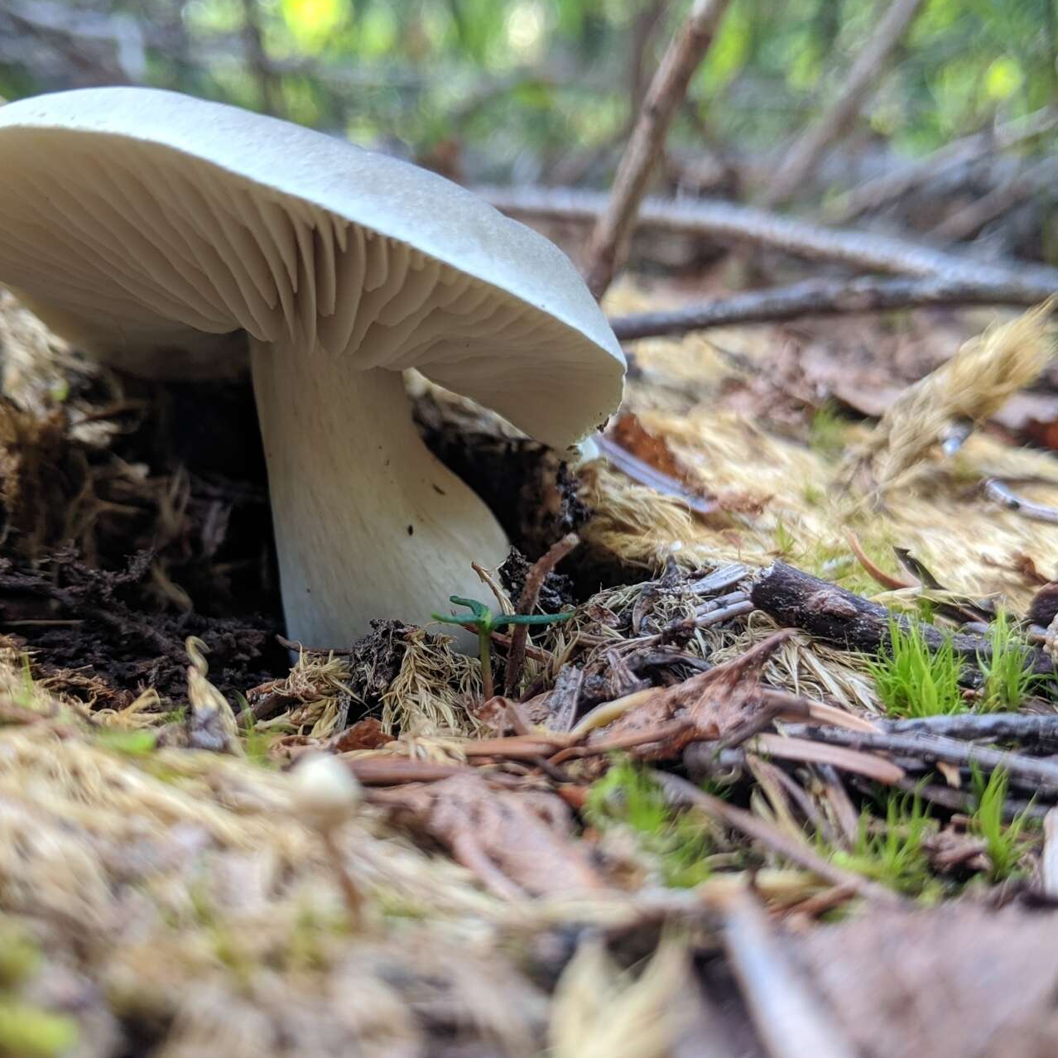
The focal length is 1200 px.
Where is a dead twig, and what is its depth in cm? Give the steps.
Position in the image: (834, 302)
Endpoints: (613, 323), (1054, 289)
Size in pixels = √((1054 − 613)² + (323 − 289)²) = 442 px
Real size ≈ 7.6 cm
Distance = focal length × real size / size in pixels = 1200 × 7.6 / 442 = 20.6 cm
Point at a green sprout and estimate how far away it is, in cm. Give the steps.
Position in the image: (489, 626)
Endpoints: (435, 621), (573, 616)
Size in pixels = √((573 − 435)² + (621 − 616)²) = 138 px
Real size ≈ 1.4 cm
Distance = focal length × real size / size in pixels = 1200 × 1.4 / 138 = 12.2 cm
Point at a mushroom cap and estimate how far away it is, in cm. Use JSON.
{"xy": [256, 252], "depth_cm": 13.0}
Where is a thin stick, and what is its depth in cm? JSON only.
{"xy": [869, 255], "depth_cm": 23.5}
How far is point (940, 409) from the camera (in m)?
0.18
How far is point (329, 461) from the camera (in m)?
0.15
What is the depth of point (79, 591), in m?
0.14
